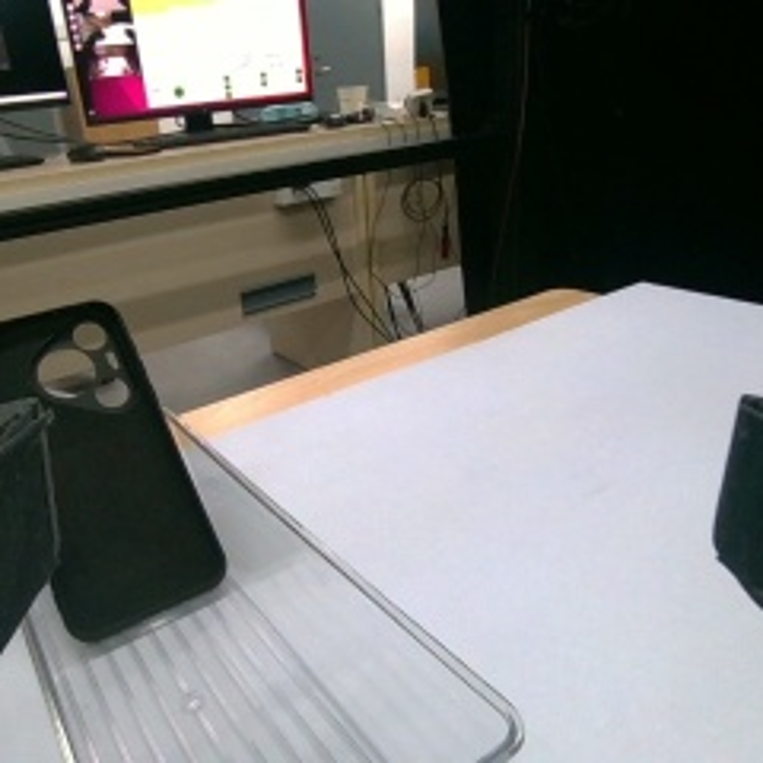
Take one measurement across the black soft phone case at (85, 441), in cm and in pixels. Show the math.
True span: about 16.1 cm
Opposite edges: (35, 317), (154, 612)
Apparent span = sqrt((154 - 35)^2 + (612 - 317)^2) = 318 px
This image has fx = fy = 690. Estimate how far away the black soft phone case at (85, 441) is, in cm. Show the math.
Depth = focal length * true span / apparent span = 690 * 16.1 / 318 = 34.9 cm
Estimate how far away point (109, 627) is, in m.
0.31
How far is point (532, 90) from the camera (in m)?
1.47
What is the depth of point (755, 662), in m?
0.26
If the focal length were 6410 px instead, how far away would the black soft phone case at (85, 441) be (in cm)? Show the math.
Depth = focal length * true span / apparent span = 6410 * 16.1 / 318 = 324.5 cm
